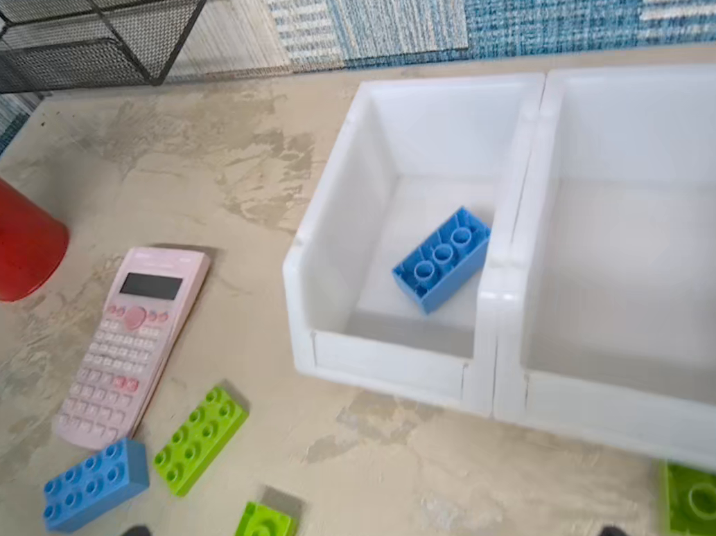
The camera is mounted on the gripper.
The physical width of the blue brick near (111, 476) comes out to 1.4 in.
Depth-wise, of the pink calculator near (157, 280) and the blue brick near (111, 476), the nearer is the blue brick.
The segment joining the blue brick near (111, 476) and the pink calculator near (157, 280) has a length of 5.7 in.
